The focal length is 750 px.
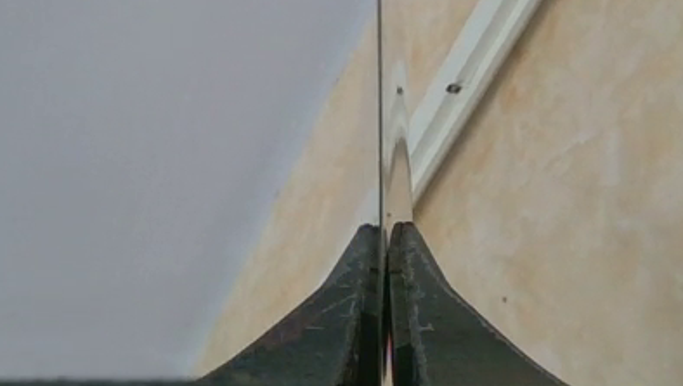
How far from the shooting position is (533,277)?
1.043 feet

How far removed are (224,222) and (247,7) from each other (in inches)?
8.09

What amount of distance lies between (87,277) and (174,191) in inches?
4.68

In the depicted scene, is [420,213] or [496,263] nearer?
[496,263]

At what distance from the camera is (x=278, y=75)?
0.57 m

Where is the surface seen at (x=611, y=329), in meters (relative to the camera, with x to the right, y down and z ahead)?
(0.100, 0.051, 0.274)

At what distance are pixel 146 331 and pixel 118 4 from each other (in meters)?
0.34

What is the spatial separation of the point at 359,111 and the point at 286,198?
0.410ft

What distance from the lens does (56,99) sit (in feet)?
1.80

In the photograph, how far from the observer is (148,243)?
65.6cm

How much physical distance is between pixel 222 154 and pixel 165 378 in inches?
11.33

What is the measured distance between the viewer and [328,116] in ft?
1.82

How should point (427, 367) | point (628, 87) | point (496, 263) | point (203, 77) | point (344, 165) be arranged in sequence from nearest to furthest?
point (427, 367) < point (628, 87) < point (496, 263) < point (344, 165) < point (203, 77)

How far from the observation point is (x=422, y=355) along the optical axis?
0.09m

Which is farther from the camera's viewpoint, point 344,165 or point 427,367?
point 344,165

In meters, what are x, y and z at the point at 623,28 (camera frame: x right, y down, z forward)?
(0.115, -0.067, 0.292)

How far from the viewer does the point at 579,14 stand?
1.043ft

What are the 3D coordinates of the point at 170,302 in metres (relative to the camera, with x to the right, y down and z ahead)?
(-0.154, 0.098, 0.708)

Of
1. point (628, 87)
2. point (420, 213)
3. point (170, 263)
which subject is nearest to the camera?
point (628, 87)

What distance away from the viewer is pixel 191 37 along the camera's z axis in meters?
0.53

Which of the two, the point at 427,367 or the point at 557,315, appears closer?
the point at 427,367

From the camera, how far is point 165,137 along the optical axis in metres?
0.59

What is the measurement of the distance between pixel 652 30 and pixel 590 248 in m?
0.09
